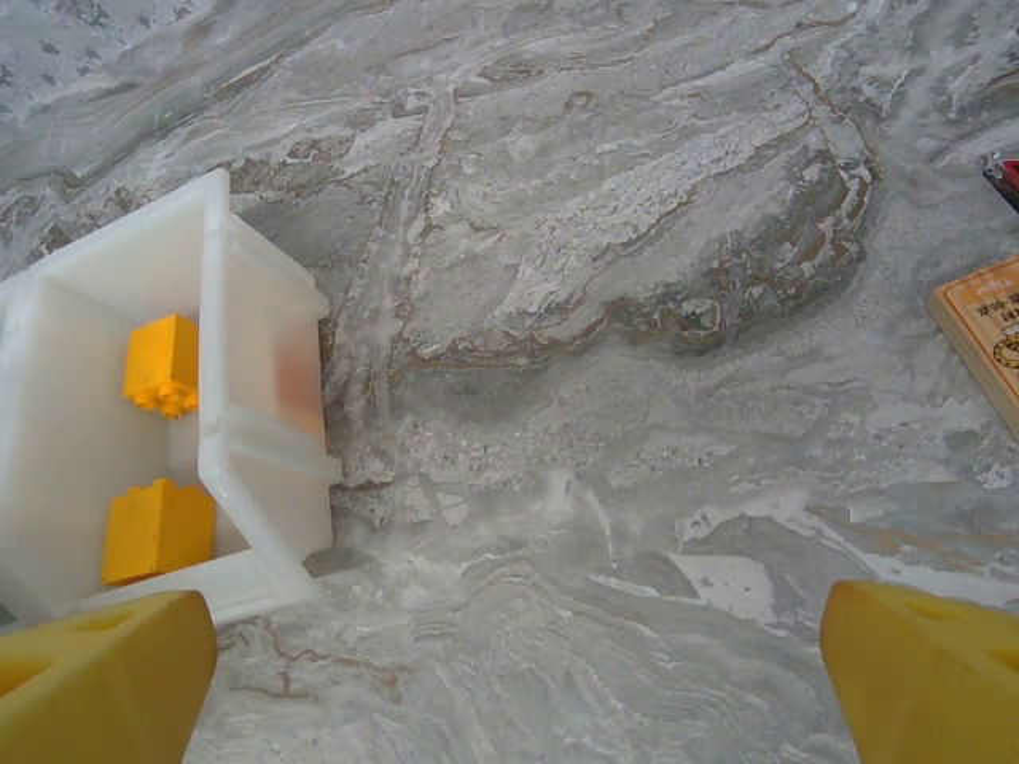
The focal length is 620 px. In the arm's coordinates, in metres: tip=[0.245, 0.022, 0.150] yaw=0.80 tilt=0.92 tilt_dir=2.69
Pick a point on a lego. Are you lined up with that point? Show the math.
Lego: at (161, 370)
Spot straight below the gripper: (671, 635)
Offset right in the image ≈ -0.226 m
Offset up in the image ≈ 0.126 m
Image right, in the arm's axes = (cos(yaw), sin(yaw)) = (cos(0.80), sin(0.80)) = (0.697, 0.717)
Image up, in the arm's axes = (-sin(yaw), cos(yaw)) = (-0.717, 0.697)
Move = offset right * image right + offset up * image up = -0.226 * (0.697, 0.717) + 0.126 * (-0.717, 0.697) = (-0.248, -0.074) m
Goal = tip + move = (0.245, 0.022) + (-0.248, -0.074) = (-0.003, -0.052) m
Length of the move = sqrt((-0.248)^2 + (-0.074)^2) = 0.259 m
Lined up (within 0.02 m)? 0.259 >= 0.02, so no
